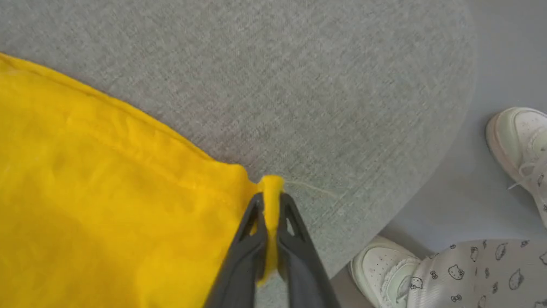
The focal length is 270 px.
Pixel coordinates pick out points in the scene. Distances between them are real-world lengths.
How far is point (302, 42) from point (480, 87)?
500 mm

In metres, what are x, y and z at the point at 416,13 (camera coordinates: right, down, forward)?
(0.075, -0.074, 0.142)

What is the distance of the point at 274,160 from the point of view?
0.125 metres

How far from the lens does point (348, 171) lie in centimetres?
13.0

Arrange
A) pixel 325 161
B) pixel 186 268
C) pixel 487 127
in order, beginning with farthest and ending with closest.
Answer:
1. pixel 487 127
2. pixel 325 161
3. pixel 186 268

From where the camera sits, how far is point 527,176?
391 mm

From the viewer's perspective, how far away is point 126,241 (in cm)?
11.3

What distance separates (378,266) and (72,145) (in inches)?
15.13

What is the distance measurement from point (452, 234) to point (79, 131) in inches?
20.00

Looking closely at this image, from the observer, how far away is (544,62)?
0.475m

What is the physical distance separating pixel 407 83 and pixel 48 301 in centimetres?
19.5

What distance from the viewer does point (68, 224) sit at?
113 mm

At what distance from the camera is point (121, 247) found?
0.113 metres

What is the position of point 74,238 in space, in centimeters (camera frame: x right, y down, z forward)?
(-8.7, 3.7, 11.3)

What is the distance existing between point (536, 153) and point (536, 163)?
1.7 centimetres

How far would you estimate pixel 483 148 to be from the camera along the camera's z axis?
1.490 ft

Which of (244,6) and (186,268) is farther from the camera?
(244,6)

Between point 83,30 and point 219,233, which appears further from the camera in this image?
point 83,30

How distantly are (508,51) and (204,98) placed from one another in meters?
0.611

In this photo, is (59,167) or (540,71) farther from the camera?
(540,71)

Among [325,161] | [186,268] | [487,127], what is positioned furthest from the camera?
[487,127]

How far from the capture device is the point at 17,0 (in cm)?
14.0

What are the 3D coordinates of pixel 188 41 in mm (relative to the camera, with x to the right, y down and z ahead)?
(-42, -55, 133)
